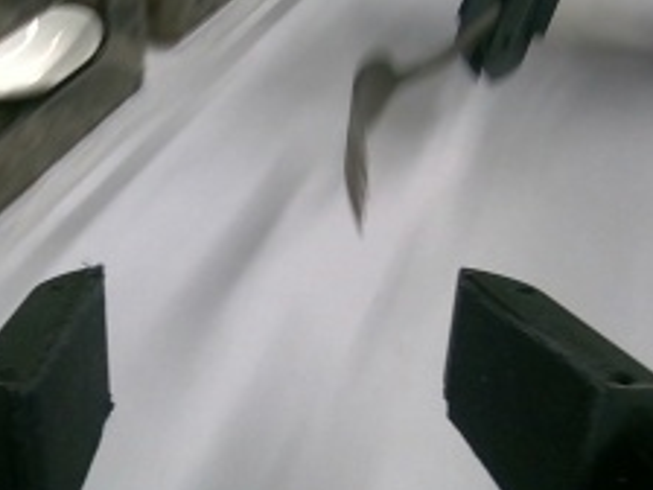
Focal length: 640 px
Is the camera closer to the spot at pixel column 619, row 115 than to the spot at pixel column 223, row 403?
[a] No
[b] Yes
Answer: [a] No
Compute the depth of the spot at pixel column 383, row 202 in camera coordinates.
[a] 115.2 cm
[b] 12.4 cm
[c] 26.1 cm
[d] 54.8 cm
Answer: [c] 26.1 cm
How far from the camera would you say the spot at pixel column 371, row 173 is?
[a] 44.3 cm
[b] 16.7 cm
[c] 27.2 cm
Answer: [c] 27.2 cm
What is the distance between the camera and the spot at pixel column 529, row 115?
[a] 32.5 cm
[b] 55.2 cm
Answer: [a] 32.5 cm
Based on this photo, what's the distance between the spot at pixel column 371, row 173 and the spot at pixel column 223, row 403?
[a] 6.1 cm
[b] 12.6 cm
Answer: [b] 12.6 cm
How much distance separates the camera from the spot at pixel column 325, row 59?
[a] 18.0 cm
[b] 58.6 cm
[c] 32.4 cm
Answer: [c] 32.4 cm
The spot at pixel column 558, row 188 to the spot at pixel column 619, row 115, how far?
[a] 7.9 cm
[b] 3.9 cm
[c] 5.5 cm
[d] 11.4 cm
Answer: [a] 7.9 cm
